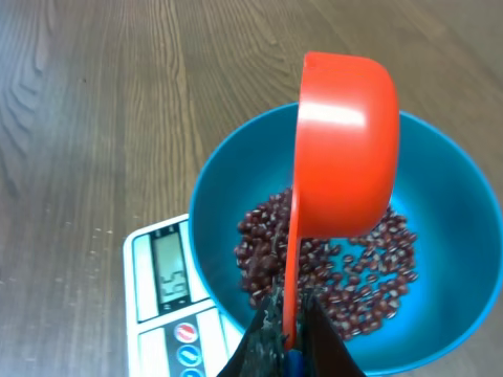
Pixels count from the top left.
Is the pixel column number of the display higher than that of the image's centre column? No.
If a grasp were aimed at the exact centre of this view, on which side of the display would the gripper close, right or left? Right.
